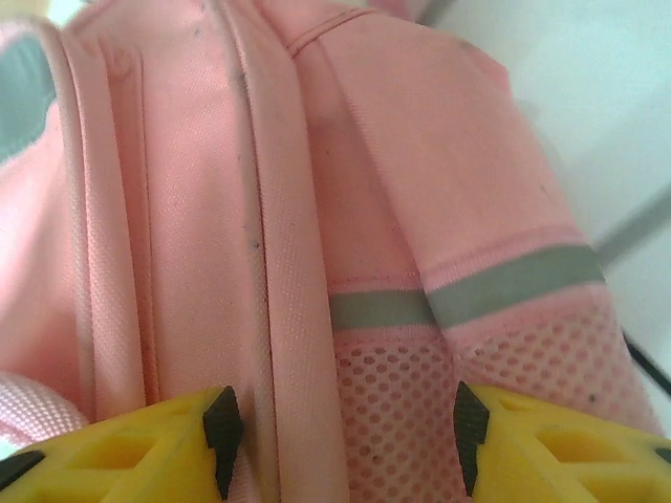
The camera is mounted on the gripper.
Give me the depth of the spot at (141, 378). -> ~102 mm
Give me the depth of the spot at (607, 232). -> ~121 mm
Give me the depth of the spot at (559, 176). -> ~127 mm
